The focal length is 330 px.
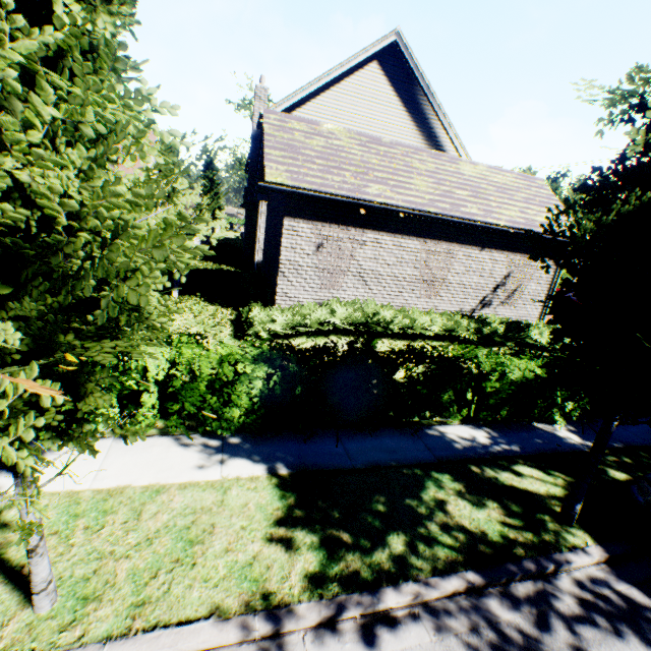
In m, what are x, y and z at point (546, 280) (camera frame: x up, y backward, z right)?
(1.65, -11.88, 8.07)

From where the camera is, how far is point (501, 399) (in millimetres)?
7465

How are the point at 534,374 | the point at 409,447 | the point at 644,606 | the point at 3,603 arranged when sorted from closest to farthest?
the point at 3,603, the point at 644,606, the point at 409,447, the point at 534,374

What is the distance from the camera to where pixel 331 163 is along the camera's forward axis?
9.50 metres

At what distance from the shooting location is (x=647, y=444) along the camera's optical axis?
812cm

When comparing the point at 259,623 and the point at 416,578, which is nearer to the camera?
the point at 259,623

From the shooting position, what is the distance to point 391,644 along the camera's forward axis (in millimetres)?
3418

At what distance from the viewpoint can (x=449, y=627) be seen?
3652 mm

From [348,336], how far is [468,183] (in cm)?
702

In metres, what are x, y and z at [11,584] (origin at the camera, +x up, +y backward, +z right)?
(-2.65, -3.34, -3.22)

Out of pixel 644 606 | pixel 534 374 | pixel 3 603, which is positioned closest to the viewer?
pixel 3 603

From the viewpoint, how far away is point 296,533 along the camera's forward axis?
436 cm

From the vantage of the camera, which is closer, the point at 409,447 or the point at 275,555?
the point at 275,555

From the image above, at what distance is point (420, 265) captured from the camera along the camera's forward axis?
10312mm

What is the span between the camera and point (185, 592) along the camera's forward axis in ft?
11.5

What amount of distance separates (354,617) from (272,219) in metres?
10.7

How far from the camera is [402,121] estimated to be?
52.5 ft

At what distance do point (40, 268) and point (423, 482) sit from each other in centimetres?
589

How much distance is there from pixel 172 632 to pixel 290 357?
3.69 metres

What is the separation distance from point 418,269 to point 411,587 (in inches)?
329

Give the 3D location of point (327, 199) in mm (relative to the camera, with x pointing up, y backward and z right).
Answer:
(3311, -8578, 40)

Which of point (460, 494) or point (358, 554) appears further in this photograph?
point (460, 494)

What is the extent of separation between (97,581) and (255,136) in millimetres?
17821
